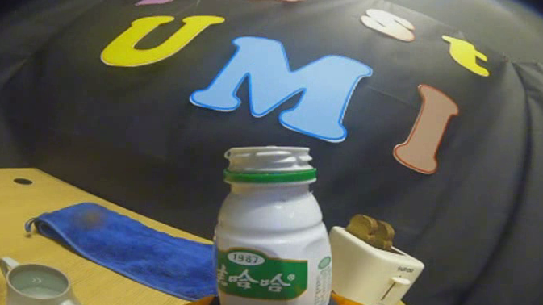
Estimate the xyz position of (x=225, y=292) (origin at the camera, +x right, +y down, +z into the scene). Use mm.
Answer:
(-22, 73, 96)

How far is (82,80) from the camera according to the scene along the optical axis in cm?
50.5

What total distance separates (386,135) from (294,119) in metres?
0.23

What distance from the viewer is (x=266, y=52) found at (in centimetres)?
55.2

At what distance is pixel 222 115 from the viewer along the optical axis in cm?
54.6

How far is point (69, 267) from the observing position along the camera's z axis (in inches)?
7.53

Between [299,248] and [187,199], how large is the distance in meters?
0.49

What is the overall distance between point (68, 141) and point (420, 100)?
3.292 feet

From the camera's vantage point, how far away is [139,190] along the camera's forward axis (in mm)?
533

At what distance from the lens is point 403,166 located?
55.2 centimetres

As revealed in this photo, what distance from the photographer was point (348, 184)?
54.8 cm

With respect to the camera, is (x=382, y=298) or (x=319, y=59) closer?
(x=382, y=298)

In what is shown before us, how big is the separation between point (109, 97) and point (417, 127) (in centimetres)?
83.2

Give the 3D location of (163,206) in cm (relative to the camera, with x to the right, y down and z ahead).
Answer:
(-25.8, 13.4, 53.1)

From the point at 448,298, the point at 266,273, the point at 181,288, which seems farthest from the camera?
the point at 448,298

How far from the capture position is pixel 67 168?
1.732 feet

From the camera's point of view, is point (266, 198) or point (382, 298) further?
point (382, 298)
